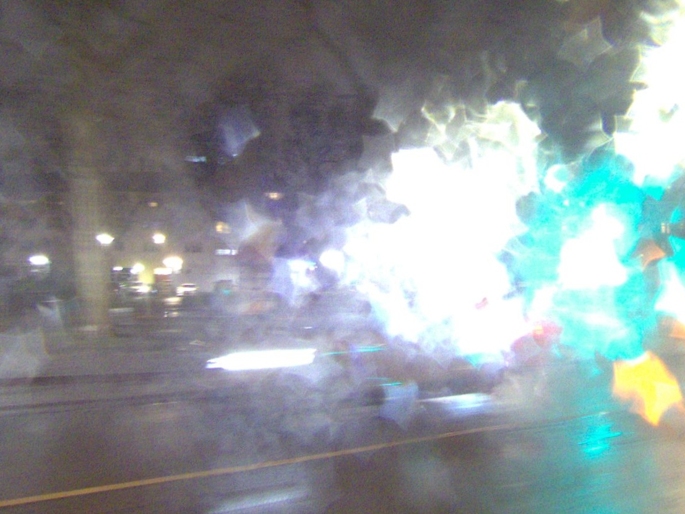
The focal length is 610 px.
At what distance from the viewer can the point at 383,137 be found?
676 inches

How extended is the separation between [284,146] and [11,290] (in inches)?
1340

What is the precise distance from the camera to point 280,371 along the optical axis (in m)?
6.50

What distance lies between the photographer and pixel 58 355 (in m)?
11.1

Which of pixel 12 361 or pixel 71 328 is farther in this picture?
pixel 71 328

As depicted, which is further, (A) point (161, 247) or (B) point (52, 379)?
(A) point (161, 247)

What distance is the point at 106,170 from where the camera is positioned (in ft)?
49.0

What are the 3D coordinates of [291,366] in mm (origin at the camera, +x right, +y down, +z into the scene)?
(-539, 1119, 6433)

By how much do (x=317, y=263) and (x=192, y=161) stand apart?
43.9 meters

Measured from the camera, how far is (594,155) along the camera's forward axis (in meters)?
15.8

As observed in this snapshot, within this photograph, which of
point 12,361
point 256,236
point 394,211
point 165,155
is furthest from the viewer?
point 165,155

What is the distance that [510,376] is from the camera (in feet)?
25.8

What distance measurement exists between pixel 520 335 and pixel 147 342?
835 cm

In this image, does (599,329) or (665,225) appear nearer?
(599,329)

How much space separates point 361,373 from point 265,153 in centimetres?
5627

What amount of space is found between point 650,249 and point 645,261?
77 centimetres

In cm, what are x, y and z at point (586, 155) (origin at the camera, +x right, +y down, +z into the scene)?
(642, -257, 1596)

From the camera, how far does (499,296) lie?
8.14 m

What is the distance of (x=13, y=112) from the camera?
18.1m

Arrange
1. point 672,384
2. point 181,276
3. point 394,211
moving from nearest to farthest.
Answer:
1. point 672,384
2. point 394,211
3. point 181,276

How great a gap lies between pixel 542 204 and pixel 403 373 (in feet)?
36.2

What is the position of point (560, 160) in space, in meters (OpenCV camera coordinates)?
(5.84, -2.48, 16.25)

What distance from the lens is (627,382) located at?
866 cm
